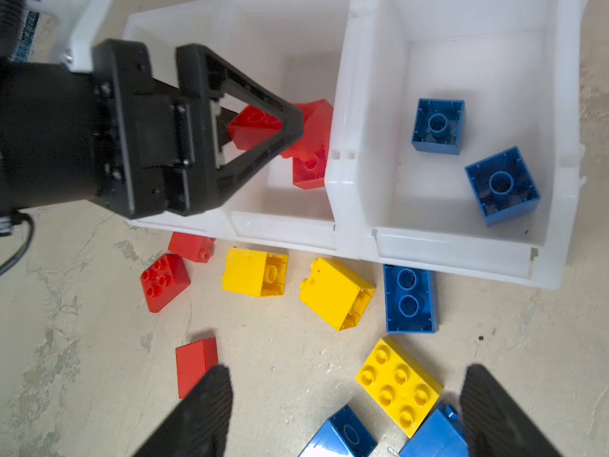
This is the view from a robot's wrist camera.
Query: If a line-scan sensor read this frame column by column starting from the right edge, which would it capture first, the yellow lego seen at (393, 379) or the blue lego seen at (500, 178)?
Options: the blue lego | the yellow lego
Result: the blue lego
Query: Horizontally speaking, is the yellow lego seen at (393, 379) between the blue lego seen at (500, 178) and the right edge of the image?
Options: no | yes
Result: no
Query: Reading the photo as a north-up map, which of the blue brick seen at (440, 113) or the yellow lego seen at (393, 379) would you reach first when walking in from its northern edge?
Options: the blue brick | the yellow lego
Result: the blue brick
